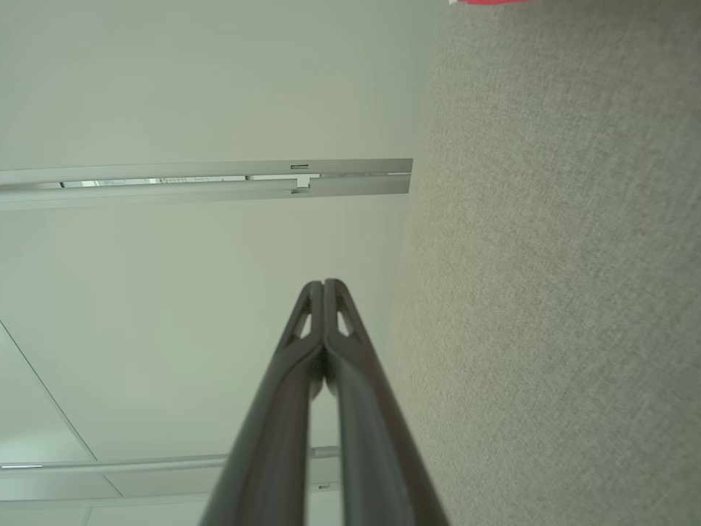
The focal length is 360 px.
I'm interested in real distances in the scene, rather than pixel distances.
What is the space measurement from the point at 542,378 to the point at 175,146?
0.577 m

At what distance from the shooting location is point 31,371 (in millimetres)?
736

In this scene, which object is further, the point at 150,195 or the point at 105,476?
the point at 105,476

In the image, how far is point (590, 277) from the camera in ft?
0.540

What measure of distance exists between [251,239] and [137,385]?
0.497 metres

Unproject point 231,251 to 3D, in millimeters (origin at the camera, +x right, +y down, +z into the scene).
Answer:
(-225, -21, 660)

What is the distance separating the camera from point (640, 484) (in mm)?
143

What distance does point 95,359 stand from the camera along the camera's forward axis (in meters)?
0.747

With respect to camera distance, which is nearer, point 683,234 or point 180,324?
point 683,234

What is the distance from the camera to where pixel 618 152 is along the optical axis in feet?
0.492

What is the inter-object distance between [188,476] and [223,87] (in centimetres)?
108.4

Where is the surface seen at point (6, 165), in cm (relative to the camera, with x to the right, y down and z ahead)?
(-56.7, -16.2, 51.8)

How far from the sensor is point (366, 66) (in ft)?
1.782

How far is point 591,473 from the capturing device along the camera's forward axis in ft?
0.541

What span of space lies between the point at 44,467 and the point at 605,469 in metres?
1.347

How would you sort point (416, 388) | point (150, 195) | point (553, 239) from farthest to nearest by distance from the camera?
point (150, 195) → point (416, 388) → point (553, 239)

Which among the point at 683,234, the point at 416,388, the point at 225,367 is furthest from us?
the point at 225,367

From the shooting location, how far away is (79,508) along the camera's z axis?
40.54 inches

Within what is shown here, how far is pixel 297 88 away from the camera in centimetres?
54.1

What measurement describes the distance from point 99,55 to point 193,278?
1.298ft

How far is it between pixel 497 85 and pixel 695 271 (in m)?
0.155

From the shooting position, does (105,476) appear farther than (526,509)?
Yes

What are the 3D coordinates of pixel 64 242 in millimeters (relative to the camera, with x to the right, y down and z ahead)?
(-522, -38, 596)
